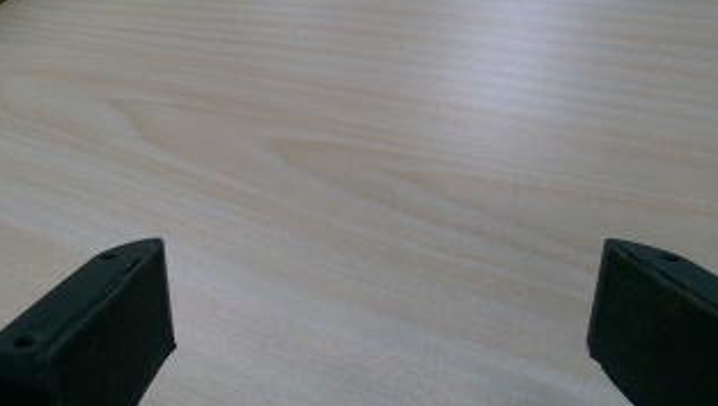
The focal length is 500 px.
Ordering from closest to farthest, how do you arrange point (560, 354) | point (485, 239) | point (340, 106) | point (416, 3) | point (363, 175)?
1. point (560, 354)
2. point (485, 239)
3. point (363, 175)
4. point (340, 106)
5. point (416, 3)

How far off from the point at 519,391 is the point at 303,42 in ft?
0.567

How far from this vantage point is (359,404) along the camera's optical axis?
121 mm

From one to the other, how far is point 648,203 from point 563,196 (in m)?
0.024

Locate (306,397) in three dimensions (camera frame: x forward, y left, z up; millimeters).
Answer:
(124, 13, -49)

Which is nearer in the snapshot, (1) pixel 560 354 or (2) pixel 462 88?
(1) pixel 560 354

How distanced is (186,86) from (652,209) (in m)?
0.182

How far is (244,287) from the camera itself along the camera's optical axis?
147 millimetres

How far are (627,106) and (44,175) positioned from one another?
0.716ft

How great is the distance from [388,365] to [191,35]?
0.193 metres

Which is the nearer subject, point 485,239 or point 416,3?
point 485,239

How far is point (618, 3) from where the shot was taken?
224 mm

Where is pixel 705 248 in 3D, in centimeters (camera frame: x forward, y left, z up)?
(14.2, -9.6, -1.3)

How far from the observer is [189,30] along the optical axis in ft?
0.809

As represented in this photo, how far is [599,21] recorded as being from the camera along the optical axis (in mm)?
216

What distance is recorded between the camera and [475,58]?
20.8 cm

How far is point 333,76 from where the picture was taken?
0.210m

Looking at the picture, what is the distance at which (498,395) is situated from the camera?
0.120 meters

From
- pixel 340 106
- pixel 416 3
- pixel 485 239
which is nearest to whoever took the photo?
pixel 485 239

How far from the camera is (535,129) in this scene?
0.584 ft

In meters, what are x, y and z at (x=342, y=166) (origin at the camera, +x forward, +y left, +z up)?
(0.176, 0.006, 0.013)

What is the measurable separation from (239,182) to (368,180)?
4.6 cm
